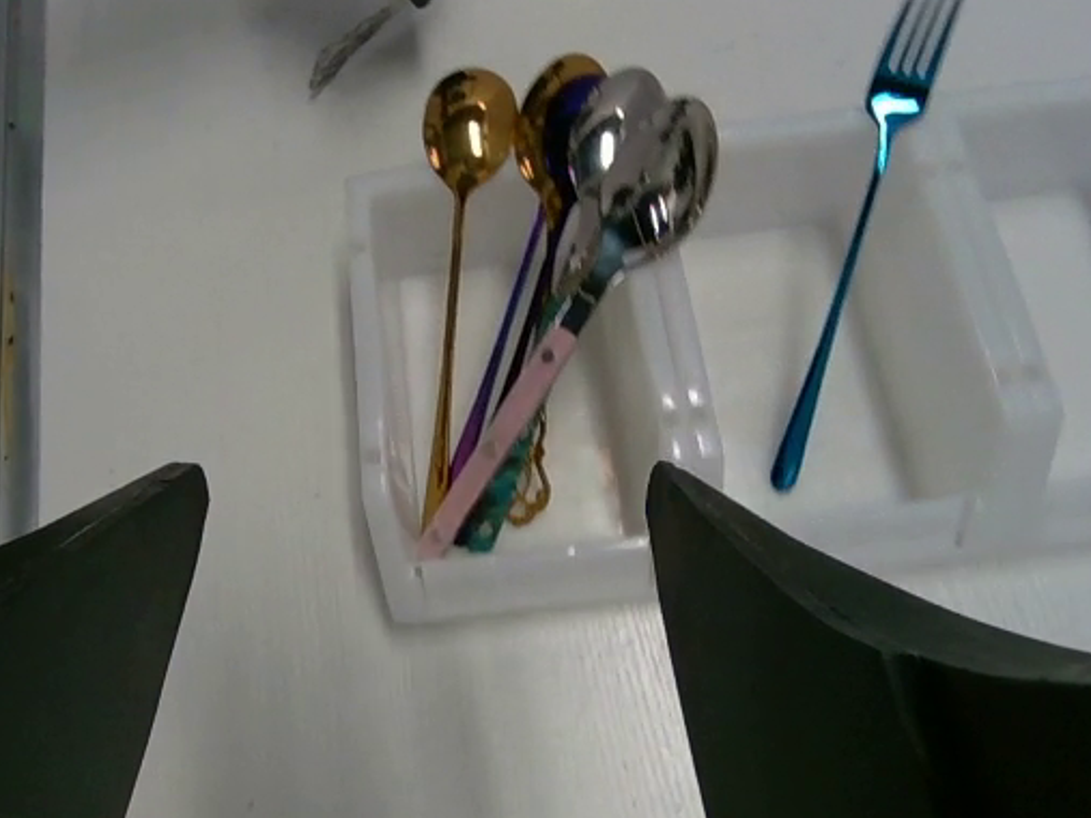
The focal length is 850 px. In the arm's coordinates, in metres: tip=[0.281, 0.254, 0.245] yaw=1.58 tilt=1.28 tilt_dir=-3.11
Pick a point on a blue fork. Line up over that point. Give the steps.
Blue fork: at (913, 57)
Where the gripper would land: (482, 634)
Gap right in the picture ≈ 0.178 m
Gap up in the picture ≈ 0.210 m
Picture right, in the arm's axes = (cos(yaw), sin(yaw)) = (cos(1.58), sin(1.58)) = (-0.009, 1.000)
Picture up, in the arm's axes = (-sin(yaw), cos(yaw)) = (-1.000, -0.009)
Move = gap right × picture right + gap up × picture up = 0.178 × (-0.009, 1.000) + 0.210 × (-1.000, -0.009) = (-0.212, 0.176) m
Goal = tip + move = (0.281, 0.254) + (-0.212, 0.176) = (0.069, 0.430) m
Length of the move = √((-0.212)² + 0.176²) = 0.276 m
Lined up already (within 0.02 m)? 0.276 ≥ 0.02, so no
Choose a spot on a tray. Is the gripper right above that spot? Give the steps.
Tray: at (984, 418)
Where the gripper would land: (482, 634)
Gap right in the picture ≈ 0.190 m
Gap up in the picture ≈ 0.068 m
Picture right, in the arm's axes = (cos(yaw), sin(yaw)) = (cos(1.58), sin(1.58)) = (-0.009, 1.000)
Picture up, in the arm's axes = (-sin(yaw), cos(yaw)) = (-1.000, -0.009)
Move = gap right × picture right + gap up × picture up = 0.190 × (-0.009, 1.000) + 0.068 × (-1.000, -0.009) = (-0.070, 0.189) m
Goal = tip + move = (0.281, 0.254) + (-0.070, 0.189) = (0.211, 0.443) m
Length of the move = √((-0.070)² + 0.189²) = 0.202 m
Lined up (within 0.02 m)? 0.202 ≥ 0.02, so no
